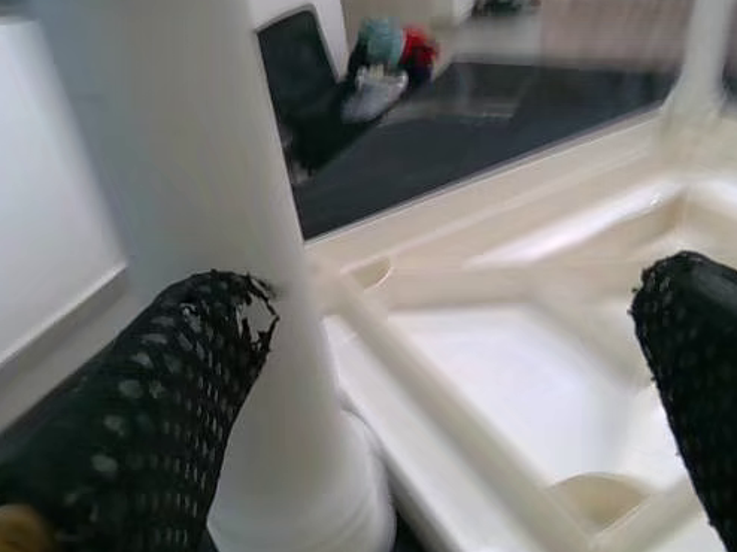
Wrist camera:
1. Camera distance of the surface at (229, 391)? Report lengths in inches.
Roughly 3.3 in.
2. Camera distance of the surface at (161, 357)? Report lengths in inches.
Roughly 2.8 in.
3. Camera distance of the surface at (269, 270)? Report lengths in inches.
Roughly 4.5 in.
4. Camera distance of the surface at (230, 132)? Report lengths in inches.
Roughly 4.1 in.
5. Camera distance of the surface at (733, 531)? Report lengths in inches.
Roughly 2.7 in.
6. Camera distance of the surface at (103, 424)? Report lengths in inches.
Roughly 2.4 in.
